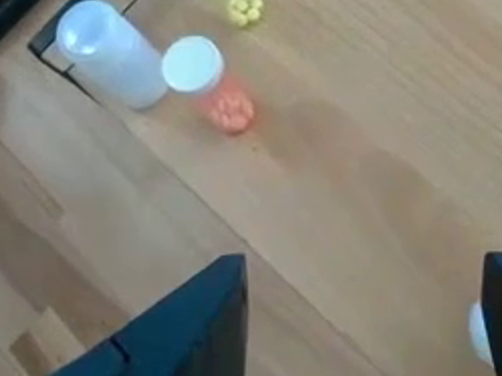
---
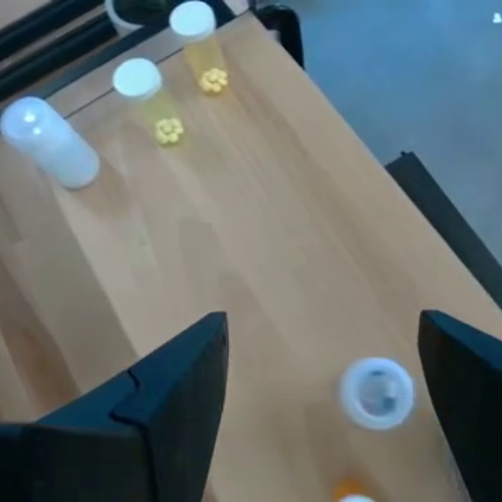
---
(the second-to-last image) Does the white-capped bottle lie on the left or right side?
left
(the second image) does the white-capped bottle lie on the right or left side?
right
